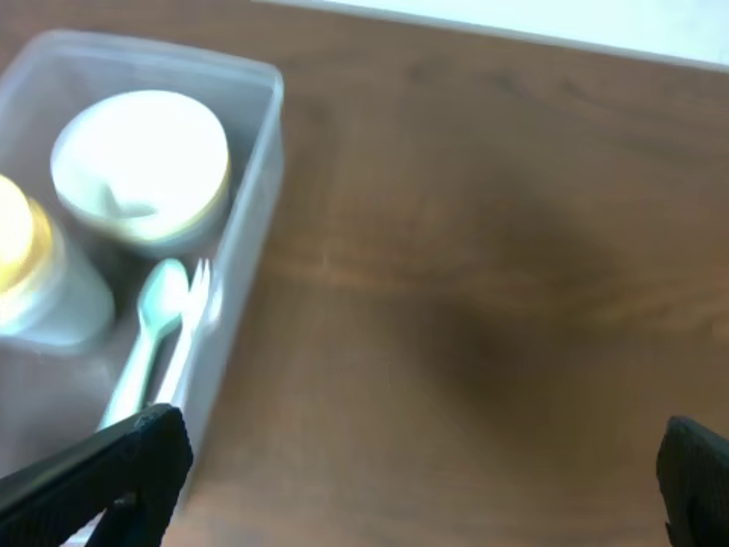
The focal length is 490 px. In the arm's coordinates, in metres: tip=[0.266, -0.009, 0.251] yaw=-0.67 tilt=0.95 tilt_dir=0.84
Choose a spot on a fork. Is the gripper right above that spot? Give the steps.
Fork: pixel (193, 312)
Going straight down, the gripper lands at: (385, 522)
Error right in the image ≈ -0.148 m
Error up in the image ≈ 0.138 m
Image right, in the arm's axes = (cos(yaw), sin(yaw)) = (cos(-0.67), sin(-0.67)) = (0.784, -0.621)
Image up, in the arm's axes = (-sin(yaw), cos(yaw)) = (0.621, 0.784)
Move = error right × image right + error up × image up = -0.148 × (0.784, -0.621) + 0.138 × (0.621, 0.784) = (-0.030, 0.200) m
Target = tip + move = (0.266, -0.009) + (-0.030, 0.200) = (0.236, 0.191) m
Length of the move = √((-0.030)² + 0.200²) = 0.202 m
Lined up (within 0.02 m)? 0.202 ≥ 0.02, so no
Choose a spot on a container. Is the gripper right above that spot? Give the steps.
Container: pixel (28, 409)
Going straight down, the gripper lands at: (385, 522)
Error right in the image ≈ -0.244 m
Error up in the image ≈ 0.065 m
Image right, in the arm's axes = (cos(yaw), sin(yaw)) = (cos(-0.67), sin(-0.67)) = (0.784, -0.621)
Image up, in the arm's axes = (-sin(yaw), cos(yaw)) = (0.621, 0.784)
Move = error right × image right + error up × image up = -0.244 × (0.784, -0.621) + 0.065 × (0.621, 0.784) = (-0.151, 0.202) m
Target = tip + move = (0.266, -0.009) + (-0.151, 0.202) = (0.115, 0.193) m
Length of the move = √((-0.151)² + 0.202²) = 0.252 m
Lined up (within 0.02 m)? 0.252 ≥ 0.02, so no
